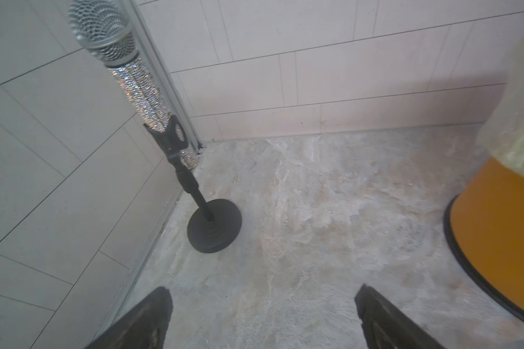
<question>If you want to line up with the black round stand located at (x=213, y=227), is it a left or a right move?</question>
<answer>left</answer>
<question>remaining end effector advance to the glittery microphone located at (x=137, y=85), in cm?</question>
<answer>17.8 centimeters</answer>
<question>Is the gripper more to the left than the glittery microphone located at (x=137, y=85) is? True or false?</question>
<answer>false</answer>
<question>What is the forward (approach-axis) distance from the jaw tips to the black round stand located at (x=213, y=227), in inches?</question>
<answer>9.5 inches</answer>
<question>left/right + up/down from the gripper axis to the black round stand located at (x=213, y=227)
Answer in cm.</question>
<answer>10.1 centimeters to the left, 16.3 centimeters down</answer>
